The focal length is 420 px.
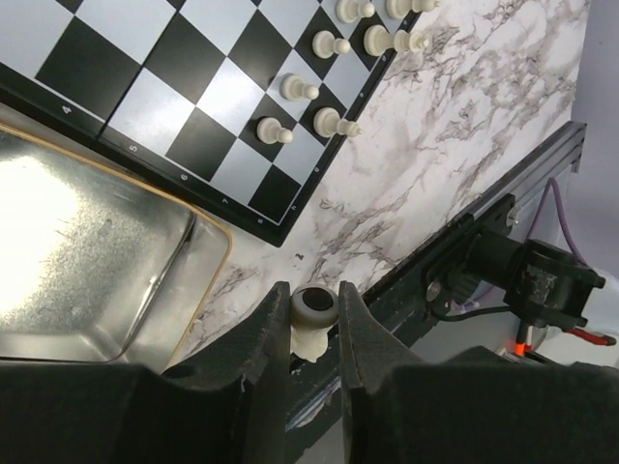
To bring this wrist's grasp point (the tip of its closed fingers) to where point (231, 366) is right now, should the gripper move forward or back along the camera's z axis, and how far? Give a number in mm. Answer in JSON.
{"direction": "back", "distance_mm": 73}

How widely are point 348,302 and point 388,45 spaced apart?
22.4 centimetres

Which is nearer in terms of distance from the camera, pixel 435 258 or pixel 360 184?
pixel 360 184

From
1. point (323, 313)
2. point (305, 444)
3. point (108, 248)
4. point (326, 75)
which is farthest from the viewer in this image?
point (305, 444)

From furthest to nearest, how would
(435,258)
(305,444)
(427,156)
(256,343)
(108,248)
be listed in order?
(435,258) → (305,444) → (427,156) → (108,248) → (256,343)

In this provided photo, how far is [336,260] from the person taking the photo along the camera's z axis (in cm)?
37.7

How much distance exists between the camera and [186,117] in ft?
0.743

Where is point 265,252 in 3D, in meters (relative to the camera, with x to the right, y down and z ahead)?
(-0.033, 0.016, 0.320)

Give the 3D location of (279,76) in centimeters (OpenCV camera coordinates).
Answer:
(-1.8, -9.3, 25.3)

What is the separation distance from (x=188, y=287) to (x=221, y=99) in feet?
0.414

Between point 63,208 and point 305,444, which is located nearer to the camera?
point 63,208

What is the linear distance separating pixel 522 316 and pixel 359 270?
0.205 m

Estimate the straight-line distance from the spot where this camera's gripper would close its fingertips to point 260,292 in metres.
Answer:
0.188

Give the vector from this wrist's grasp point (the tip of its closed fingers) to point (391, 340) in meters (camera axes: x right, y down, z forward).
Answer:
(0.016, 0.003, -0.059)

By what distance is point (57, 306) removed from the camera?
0.234 meters

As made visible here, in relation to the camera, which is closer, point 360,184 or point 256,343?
point 256,343

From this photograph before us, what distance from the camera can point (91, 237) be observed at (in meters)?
0.232

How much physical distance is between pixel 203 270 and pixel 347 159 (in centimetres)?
14.3

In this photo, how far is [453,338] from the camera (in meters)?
0.610

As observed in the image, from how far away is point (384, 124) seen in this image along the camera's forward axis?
0.352 m

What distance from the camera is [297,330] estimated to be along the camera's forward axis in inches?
5.38

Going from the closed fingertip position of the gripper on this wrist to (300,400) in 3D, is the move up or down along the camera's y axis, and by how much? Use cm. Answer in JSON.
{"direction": "down", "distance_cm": 14.9}

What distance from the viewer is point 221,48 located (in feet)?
0.738

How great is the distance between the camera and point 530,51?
0.467 m

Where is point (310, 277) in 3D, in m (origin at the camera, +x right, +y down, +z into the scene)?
(0.002, 0.040, 0.364)

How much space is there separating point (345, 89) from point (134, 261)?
0.176 meters
